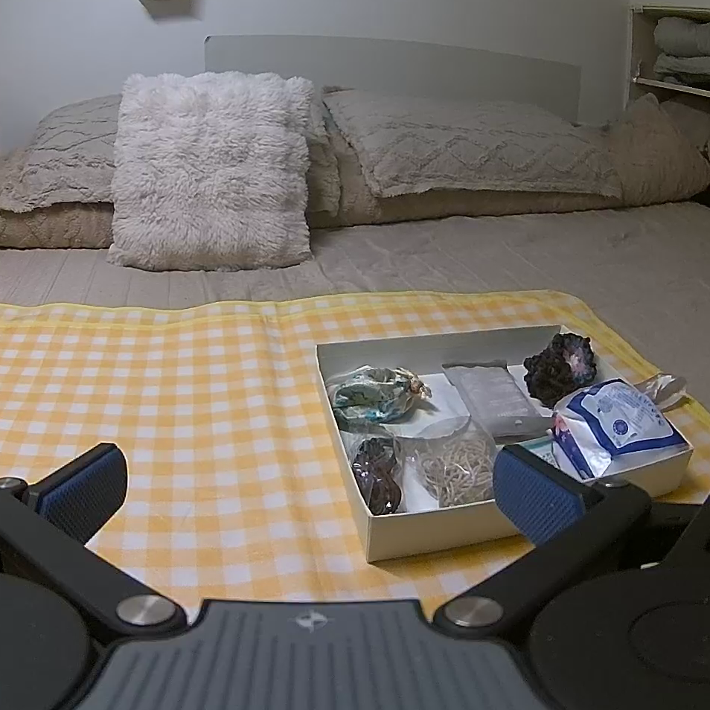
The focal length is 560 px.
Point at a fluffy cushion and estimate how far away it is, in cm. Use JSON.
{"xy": [209, 153], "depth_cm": 91.2}
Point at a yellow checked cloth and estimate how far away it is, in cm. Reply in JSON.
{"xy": [209, 402], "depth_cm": 59.5}
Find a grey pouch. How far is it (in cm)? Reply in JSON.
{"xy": [499, 405], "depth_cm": 53.5}
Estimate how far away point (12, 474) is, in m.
0.445
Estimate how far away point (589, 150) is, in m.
1.248
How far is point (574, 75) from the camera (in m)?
1.512
